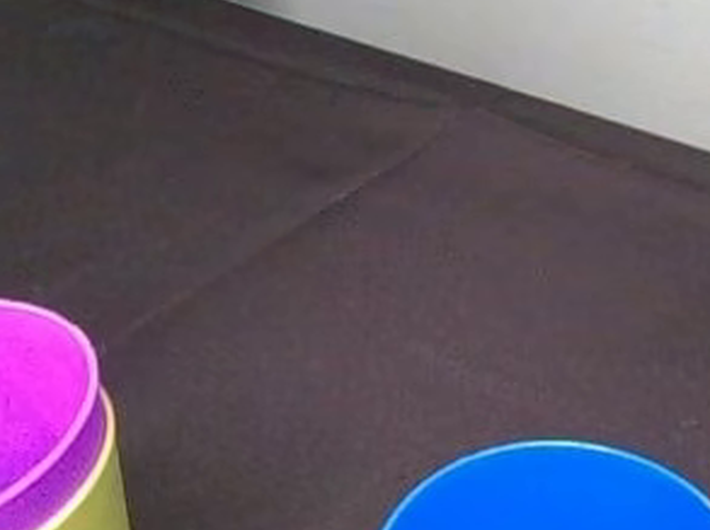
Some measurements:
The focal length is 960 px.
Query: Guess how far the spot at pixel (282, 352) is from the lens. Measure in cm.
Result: About 32.8 cm
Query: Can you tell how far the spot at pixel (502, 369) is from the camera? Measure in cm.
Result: About 31.1 cm
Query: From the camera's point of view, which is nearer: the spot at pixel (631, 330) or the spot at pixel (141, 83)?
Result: The spot at pixel (631, 330)
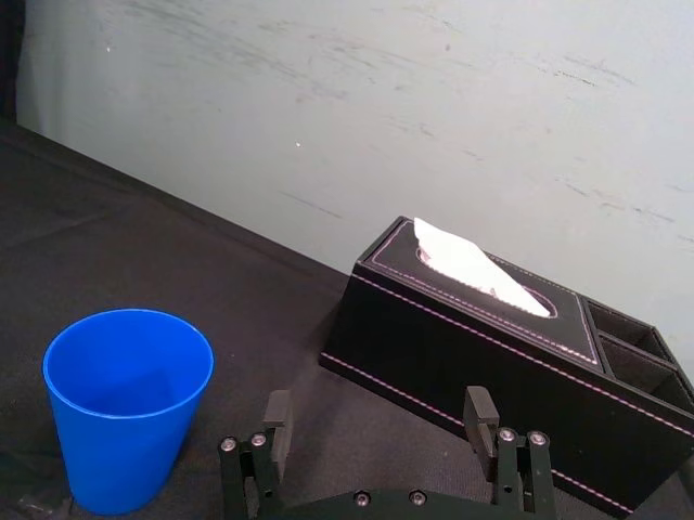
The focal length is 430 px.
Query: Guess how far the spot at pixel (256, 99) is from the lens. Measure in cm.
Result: About 70.1 cm
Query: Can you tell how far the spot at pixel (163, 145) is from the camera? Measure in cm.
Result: About 79.5 cm
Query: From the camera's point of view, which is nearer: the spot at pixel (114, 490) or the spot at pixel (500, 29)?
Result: The spot at pixel (114, 490)
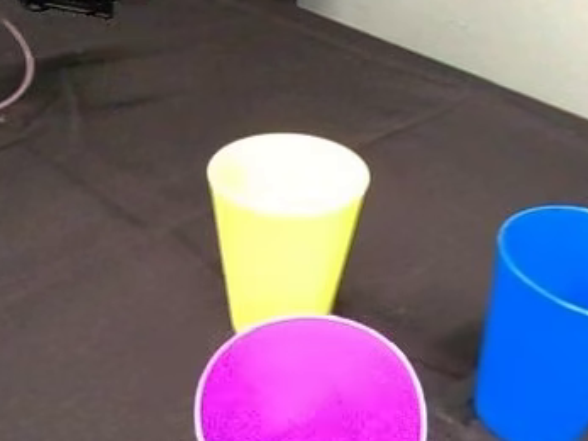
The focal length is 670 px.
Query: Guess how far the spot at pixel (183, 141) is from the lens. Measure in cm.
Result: About 46.1 cm
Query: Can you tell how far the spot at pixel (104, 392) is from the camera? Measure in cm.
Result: About 27.3 cm
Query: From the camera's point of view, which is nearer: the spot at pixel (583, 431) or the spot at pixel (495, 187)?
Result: The spot at pixel (583, 431)
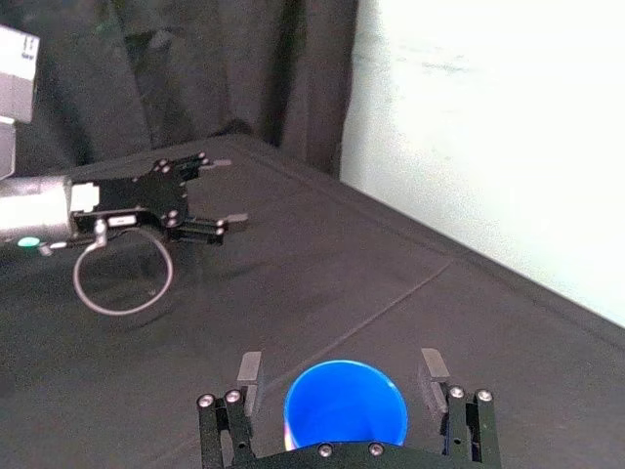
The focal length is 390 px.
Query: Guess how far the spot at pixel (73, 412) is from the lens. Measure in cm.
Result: About 30.8 cm
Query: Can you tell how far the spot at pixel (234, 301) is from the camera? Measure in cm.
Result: About 41.8 cm
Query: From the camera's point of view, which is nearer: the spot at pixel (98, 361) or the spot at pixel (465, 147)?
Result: The spot at pixel (98, 361)
